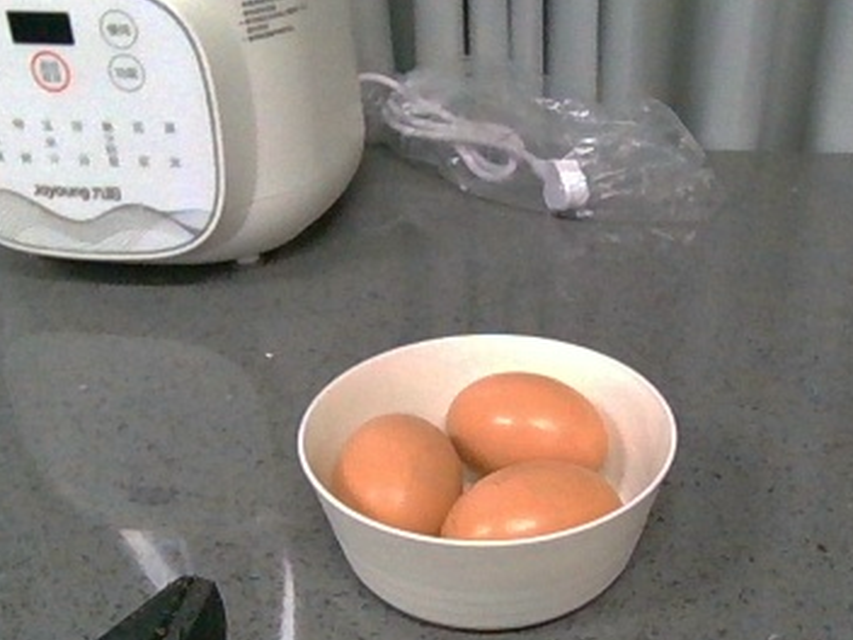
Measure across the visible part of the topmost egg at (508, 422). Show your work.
Physical size ≈ 5.5 cm
Endpoints: (446, 424), (604, 420)
Size in pixels = √((604 - 446)² + (424 - 420)²) = 158 px
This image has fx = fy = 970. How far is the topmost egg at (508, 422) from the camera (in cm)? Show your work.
Depth = focal length × physical size / size in pixels = 970 × 5.5 / 158 = 33.8 cm
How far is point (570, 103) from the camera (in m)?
0.634
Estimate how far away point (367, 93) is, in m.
0.700
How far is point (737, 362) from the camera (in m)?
0.441
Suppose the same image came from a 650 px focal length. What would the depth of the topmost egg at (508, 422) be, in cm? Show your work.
Depth = focal length × physical size / size in pixels = 650 × 5.5 / 158 = 22.6 cm
